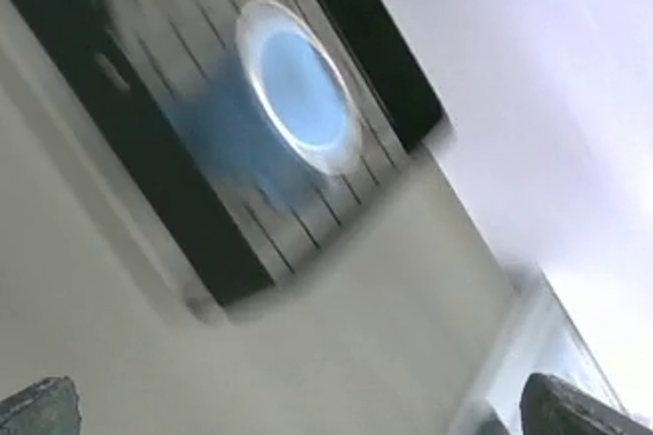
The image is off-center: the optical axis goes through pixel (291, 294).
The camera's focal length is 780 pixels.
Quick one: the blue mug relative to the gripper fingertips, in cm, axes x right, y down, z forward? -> (-1.3, -11.1, 27.4)
